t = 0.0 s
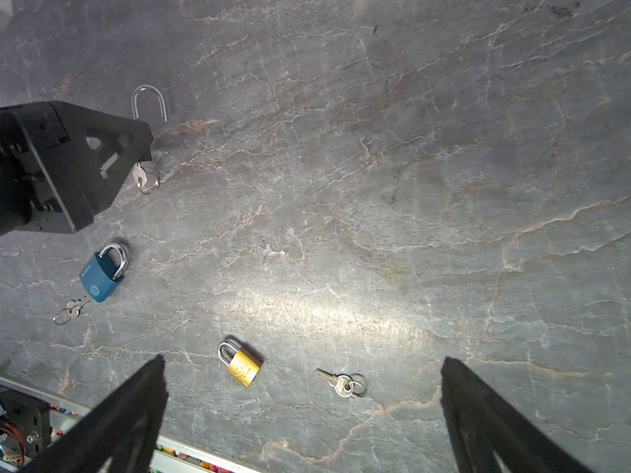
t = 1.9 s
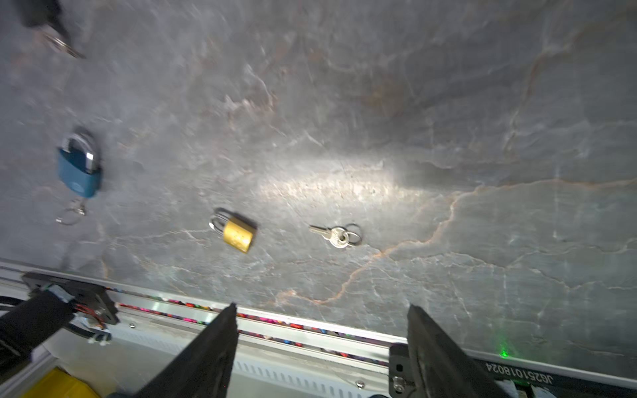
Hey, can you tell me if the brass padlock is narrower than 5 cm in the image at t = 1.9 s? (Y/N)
Y
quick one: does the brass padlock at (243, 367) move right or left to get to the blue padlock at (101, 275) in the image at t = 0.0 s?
Left
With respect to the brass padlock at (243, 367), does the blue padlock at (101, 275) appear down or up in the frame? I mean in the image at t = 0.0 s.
Up
